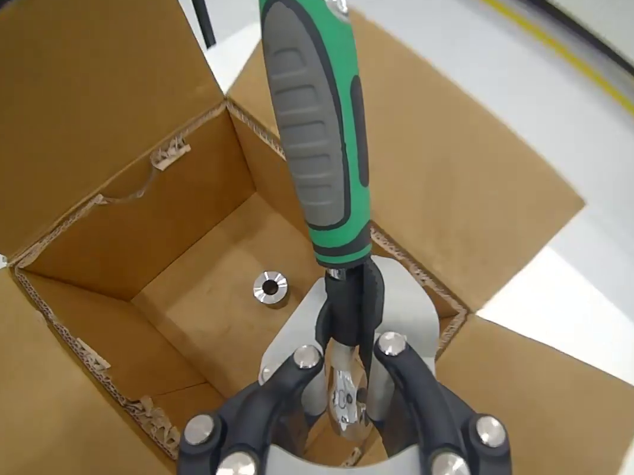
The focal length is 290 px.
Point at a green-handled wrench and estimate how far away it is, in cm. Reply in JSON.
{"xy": [308, 41], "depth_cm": 6.2}
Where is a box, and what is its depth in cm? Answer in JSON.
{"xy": [142, 200], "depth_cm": 27.0}
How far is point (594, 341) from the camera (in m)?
0.415
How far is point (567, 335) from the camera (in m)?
0.412
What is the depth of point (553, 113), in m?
1.445
